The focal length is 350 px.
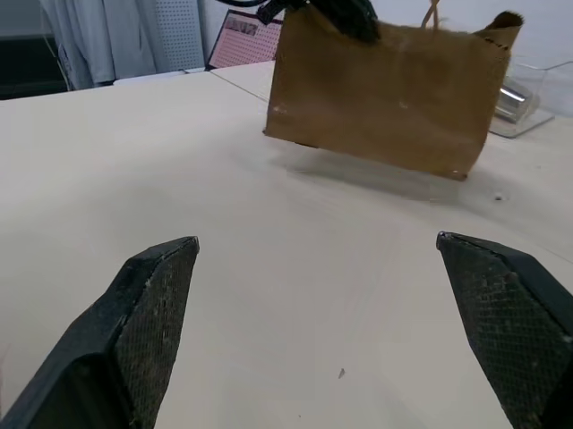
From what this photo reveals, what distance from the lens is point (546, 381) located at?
0.199ft

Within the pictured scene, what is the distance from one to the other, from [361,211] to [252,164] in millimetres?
141

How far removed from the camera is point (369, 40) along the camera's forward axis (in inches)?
11.99

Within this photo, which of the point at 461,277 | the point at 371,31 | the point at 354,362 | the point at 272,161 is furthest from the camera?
the point at 272,161

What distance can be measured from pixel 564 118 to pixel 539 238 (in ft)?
1.26

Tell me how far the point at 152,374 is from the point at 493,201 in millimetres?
385

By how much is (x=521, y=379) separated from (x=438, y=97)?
1.003ft

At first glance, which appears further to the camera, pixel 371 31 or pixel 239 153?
pixel 239 153

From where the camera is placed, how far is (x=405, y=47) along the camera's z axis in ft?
1.00

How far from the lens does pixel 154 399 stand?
7.1 cm

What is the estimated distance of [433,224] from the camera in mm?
326

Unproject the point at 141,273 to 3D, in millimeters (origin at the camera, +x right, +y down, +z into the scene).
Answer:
(-29, 12, 72)

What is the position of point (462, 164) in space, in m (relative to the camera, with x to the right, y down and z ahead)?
(0.176, -0.050, 0.341)

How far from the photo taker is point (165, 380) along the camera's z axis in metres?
0.08

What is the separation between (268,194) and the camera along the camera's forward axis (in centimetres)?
35.9

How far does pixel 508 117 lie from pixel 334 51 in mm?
378

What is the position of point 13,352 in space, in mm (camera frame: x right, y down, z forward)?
(-163, 83, 213)

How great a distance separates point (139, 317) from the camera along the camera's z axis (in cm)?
6.5

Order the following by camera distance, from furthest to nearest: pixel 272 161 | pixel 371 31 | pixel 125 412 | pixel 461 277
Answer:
pixel 272 161
pixel 371 31
pixel 461 277
pixel 125 412

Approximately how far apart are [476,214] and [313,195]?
0.528ft

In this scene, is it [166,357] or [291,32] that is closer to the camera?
[166,357]

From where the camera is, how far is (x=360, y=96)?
33.4cm

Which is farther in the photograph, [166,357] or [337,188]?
[337,188]
